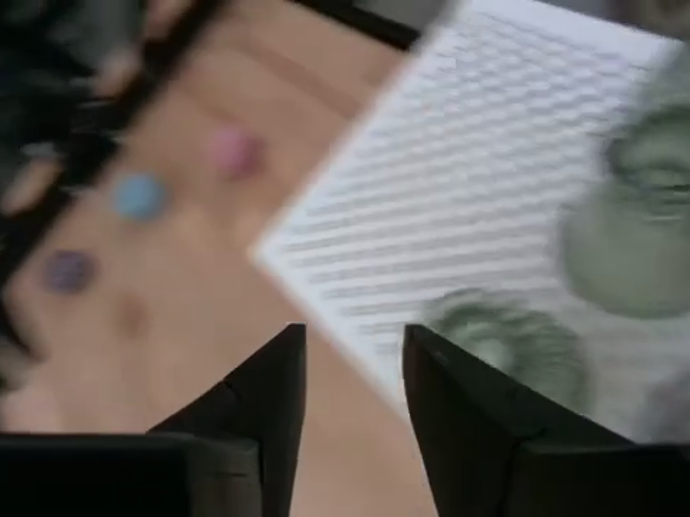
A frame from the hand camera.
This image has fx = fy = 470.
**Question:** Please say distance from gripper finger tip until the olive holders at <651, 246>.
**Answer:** 18 centimeters

